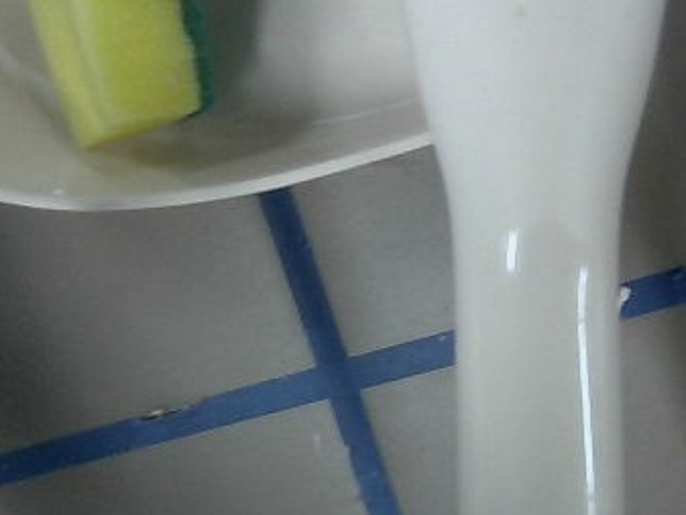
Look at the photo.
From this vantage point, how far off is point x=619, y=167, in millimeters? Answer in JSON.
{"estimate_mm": 120}
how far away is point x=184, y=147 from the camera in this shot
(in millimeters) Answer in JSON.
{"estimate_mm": 252}
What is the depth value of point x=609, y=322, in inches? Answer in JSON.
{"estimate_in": 4.8}
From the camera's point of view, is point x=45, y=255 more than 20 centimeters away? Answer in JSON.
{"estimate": true}
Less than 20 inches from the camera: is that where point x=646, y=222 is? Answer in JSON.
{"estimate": true}
